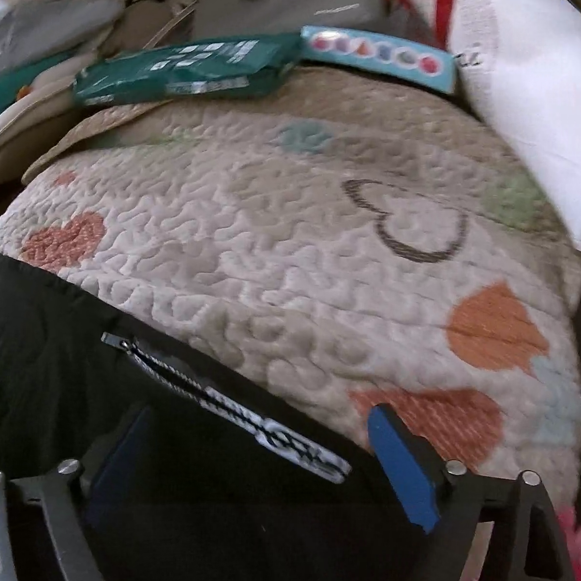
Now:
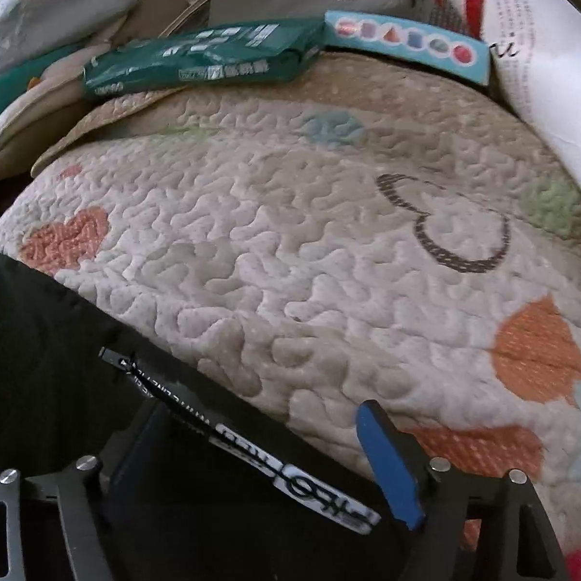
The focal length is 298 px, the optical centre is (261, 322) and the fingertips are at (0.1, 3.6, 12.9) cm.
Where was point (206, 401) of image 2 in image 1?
[197, 370]
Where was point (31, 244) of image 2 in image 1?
[31, 246]
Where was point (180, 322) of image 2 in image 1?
[173, 308]
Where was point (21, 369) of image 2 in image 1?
[24, 359]
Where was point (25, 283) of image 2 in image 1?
[28, 280]
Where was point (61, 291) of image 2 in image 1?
[64, 286]
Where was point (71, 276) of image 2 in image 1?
[73, 273]
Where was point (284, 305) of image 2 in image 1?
[261, 293]
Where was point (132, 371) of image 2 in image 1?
[132, 350]
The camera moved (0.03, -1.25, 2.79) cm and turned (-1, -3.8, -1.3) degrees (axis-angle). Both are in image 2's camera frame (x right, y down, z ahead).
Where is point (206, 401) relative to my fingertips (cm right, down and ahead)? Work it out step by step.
Match in image 1: (197, 370)
Lens distortion: small
Corrected for the turn = (197, 370) rotated by (1, 3.8, 1.3) degrees = (217, 363)
Disparity in y = 363 - 401 = -38 px
Pixels from centre = 363 - 322 = 41 px
Depth = (focal length · move down - pixels from centre · move ahead) / disparity = (298 · (-1.25) - 41 · 2.79) / (-38) = (-372.5 - 114.39) / (-38) = -486.89 / (-38) = 12.8 cm
Right of the camera ≈ -2.5 cm
Down from the camera ≈ 3.5 cm
From the fingertips = (right, down, depth) - fingertips = (-2.5, 3.5, 12.8) - (0.1, 3.6, 12.9) = (-2.6, -0.1, -0.1) cm
Is that point where the fingertips would close? maybe
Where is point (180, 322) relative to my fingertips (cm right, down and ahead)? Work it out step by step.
Match in image 1: (173, 308)
Lens distortion: small
Corrected for the turn = (173, 308) rotated by (1, 3.8, 1.3) degrees = (194, 301)
Disparity in y = 301 - 322 = -21 px
Pixels from centre = 301 - 322 = -21 px
Depth = (focal length · move down - pixels from centre · move ahead) / disparity = (298 · (-1.25) - (-21) · 2.79) / (-21) = (-372.5 - (-58.59)) / (-21) = -313.91 / (-21) = 14.9 cm
Right of the camera = (x - centre x) · depth / focal length = (180 - 261) · 14.9 / 298 = -4.1 cm
Down from the camera = (y - centre y) · depth / focal length = (322 - 322) · 14.9 / 298 = 0.0 cm
From the fingertips = (right, down, depth) - fingertips = (-4.1, 0.0, 14.9) - (0.1, 3.6, 12.9) = (-4.2, -3.6, 2.0) cm
Is that point where the fingertips would close? no
